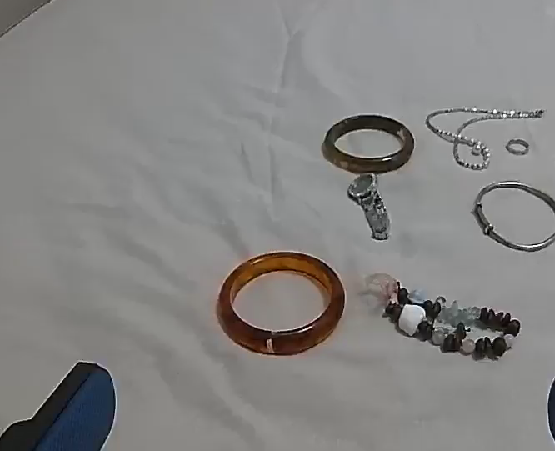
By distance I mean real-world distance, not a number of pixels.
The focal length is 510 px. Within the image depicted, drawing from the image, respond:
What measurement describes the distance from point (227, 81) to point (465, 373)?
1.302 ft

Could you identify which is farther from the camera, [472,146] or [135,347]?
[472,146]

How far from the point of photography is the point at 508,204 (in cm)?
35.7

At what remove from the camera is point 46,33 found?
2.510 ft

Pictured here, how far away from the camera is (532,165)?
1.280 ft

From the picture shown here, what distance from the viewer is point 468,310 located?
11.33 inches

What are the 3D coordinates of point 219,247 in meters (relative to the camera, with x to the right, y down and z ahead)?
(-0.040, 0.015, 0.353)

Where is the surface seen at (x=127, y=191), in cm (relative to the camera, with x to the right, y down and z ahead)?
(-12.3, -2.8, 40.9)

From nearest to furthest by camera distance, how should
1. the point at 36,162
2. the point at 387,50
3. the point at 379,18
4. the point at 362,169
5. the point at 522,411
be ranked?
the point at 522,411, the point at 362,169, the point at 36,162, the point at 387,50, the point at 379,18

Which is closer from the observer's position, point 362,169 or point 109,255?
point 109,255

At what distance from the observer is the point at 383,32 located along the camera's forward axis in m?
0.610

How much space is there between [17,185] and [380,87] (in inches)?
14.47

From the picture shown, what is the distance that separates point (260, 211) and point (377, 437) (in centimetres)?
18.9

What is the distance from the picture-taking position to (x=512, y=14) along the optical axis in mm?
662

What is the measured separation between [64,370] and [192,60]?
42.0 cm

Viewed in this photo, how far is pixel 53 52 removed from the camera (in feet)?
2.264

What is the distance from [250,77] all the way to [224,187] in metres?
0.193

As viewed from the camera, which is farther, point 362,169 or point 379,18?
point 379,18

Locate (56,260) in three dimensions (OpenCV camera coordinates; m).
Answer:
(-0.165, 0.026, 0.356)

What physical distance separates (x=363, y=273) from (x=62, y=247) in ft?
0.732

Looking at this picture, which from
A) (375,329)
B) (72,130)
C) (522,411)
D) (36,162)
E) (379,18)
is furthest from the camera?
(379,18)

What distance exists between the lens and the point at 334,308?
299 millimetres

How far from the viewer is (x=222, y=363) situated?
0.284 metres
